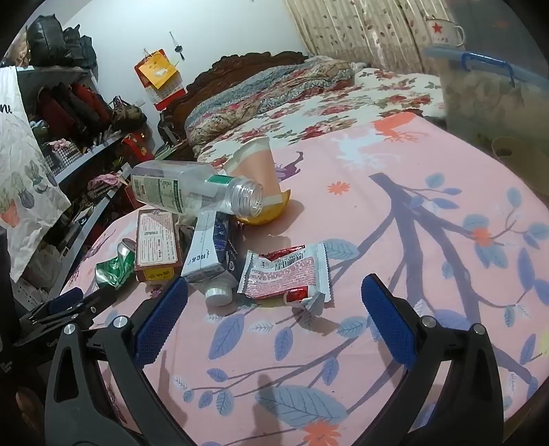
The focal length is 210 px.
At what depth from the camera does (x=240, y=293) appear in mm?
193

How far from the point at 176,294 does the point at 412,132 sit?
18.75 inches

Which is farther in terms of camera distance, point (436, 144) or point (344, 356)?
point (436, 144)

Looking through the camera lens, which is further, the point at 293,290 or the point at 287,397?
the point at 293,290

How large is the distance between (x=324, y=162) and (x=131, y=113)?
2160 millimetres

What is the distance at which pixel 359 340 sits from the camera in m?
0.14

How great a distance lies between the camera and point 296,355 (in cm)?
14.4

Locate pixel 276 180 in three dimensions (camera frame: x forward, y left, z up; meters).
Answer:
(0.258, -0.003, 0.049)

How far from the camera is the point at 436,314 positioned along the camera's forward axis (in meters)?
0.12

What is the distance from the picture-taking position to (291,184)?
341 millimetres

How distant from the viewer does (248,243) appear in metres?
0.27

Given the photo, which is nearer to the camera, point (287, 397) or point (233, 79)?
point (287, 397)

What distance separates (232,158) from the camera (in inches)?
10.71

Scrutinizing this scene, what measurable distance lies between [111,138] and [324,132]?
76.39 inches

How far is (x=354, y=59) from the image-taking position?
1.32 m

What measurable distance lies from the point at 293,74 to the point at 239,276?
199.7cm

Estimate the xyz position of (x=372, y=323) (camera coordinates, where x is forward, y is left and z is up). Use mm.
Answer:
(141, -78, -82)

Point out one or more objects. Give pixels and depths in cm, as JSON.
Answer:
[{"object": "pink paper cup", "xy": [257, 172], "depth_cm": 24.5}, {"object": "wrapper", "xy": [287, 273], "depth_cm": 20.1}, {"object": "bottle", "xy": [196, 190], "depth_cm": 22.0}, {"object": "carton", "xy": [213, 254], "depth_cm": 19.4}]
